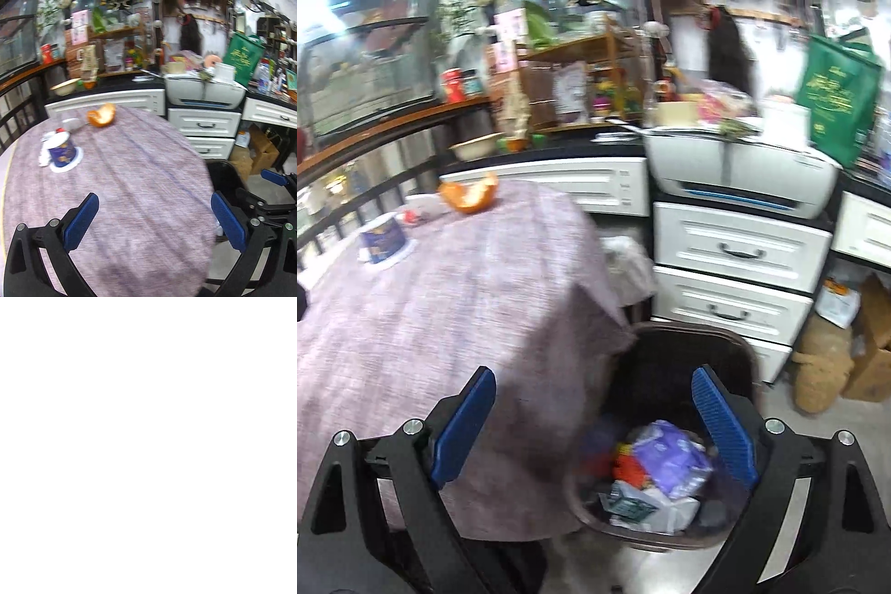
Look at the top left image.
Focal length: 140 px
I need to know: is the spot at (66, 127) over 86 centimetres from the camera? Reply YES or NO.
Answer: NO
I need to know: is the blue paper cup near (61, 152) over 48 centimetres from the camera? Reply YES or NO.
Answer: NO
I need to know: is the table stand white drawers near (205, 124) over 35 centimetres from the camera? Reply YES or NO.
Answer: YES
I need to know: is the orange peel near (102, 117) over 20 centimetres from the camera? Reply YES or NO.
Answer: YES
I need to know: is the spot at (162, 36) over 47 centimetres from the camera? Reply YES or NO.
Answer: YES
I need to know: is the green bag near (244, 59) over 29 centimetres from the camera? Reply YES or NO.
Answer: YES
